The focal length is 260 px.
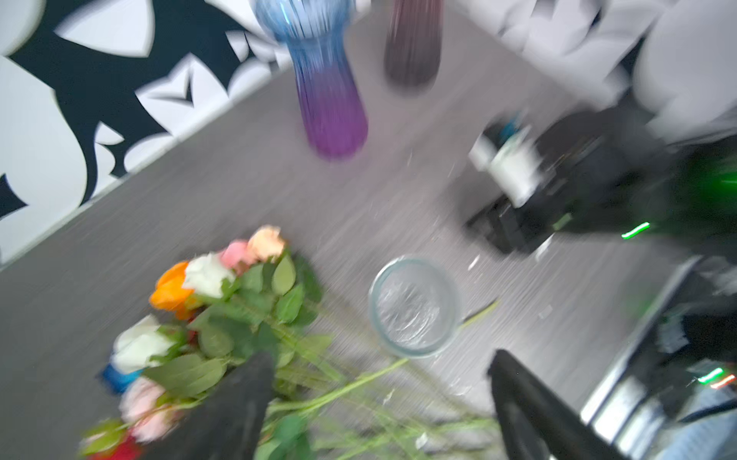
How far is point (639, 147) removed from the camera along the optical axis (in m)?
0.172

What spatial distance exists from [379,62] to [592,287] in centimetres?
51.5

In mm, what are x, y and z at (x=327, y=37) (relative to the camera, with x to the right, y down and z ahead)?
(-51, -171, 258)

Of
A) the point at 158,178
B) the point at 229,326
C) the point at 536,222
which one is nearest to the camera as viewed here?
the point at 536,222

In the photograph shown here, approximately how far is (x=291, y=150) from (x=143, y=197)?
10.31 inches

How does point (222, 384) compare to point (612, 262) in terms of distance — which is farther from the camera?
point (612, 262)

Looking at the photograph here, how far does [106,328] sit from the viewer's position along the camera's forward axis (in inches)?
14.87

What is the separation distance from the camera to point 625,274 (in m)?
0.381

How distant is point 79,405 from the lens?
35.0 cm

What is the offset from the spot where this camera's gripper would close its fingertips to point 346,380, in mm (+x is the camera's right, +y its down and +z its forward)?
(-43, 155, 257)

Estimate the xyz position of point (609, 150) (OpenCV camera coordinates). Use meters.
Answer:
(0.163, -0.046, 0.181)

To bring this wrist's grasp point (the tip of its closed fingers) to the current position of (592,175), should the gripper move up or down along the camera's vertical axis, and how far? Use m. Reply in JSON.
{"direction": "up", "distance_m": 0.082}

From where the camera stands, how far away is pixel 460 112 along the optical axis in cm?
47.3

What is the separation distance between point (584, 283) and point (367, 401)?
0.350 metres

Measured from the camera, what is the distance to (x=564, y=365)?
1.145 ft

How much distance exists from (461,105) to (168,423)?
0.603 metres

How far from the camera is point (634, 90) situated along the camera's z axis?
0.480 metres

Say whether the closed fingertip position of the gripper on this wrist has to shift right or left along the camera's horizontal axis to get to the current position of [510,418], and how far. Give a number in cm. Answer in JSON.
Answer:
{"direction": "right", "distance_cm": 4.3}

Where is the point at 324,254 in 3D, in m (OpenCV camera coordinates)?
(-0.084, 0.050, 0.403)

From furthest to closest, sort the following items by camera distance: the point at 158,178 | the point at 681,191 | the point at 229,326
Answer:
the point at 158,178 → the point at 229,326 → the point at 681,191

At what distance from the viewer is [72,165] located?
413mm

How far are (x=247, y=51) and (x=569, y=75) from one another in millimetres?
615

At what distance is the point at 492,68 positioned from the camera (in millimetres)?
501

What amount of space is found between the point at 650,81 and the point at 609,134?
1.497 ft

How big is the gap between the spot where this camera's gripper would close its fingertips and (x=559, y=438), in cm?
5.5

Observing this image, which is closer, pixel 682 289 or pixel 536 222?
pixel 536 222

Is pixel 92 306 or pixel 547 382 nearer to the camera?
pixel 547 382
